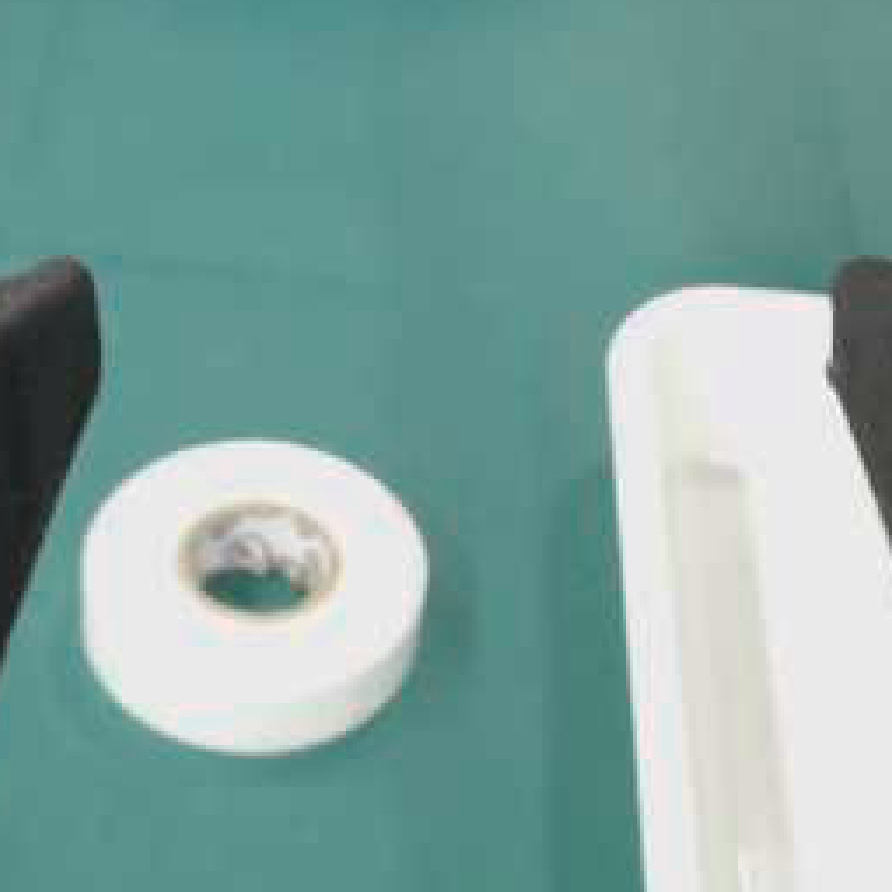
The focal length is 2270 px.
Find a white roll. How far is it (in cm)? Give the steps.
Pixel: (229, 680)
Opposite edges: (82, 598), (425, 598)
Size in the image = 425 − 82 = 343 px
Physical size ≈ 7.3 cm
Distance = focal length × physical size / size in the image = 2270 × 7.3 / 343 = 48.3 cm
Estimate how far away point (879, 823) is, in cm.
47.4
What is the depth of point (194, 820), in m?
0.456
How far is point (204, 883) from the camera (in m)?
0.444
